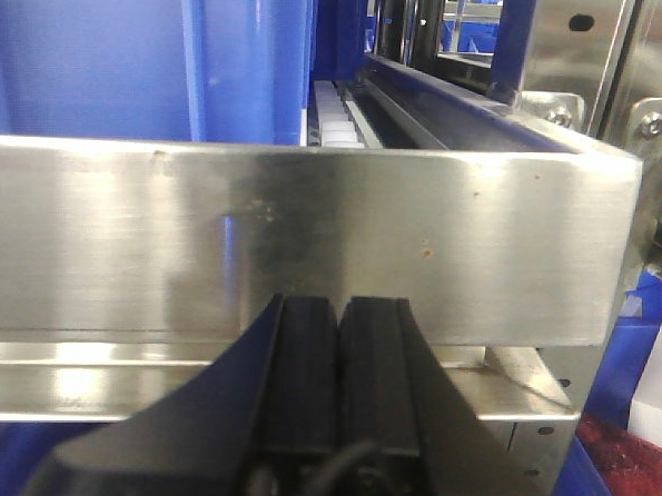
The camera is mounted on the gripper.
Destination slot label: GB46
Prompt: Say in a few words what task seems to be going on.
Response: Unclear; the gripper is empty, facing a metal rack

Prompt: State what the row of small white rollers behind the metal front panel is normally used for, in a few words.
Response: Letting items slide or roll along

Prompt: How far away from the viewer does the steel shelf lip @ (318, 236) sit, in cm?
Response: 18.2

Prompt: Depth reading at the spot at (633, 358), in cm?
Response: 92.4

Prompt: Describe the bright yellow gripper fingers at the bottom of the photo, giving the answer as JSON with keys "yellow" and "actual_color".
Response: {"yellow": false, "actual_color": "black"}

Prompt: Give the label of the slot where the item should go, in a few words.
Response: GB46

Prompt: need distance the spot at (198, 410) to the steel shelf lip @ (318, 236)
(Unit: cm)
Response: 11.0

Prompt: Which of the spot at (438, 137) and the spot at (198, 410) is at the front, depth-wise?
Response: spot at (198, 410)

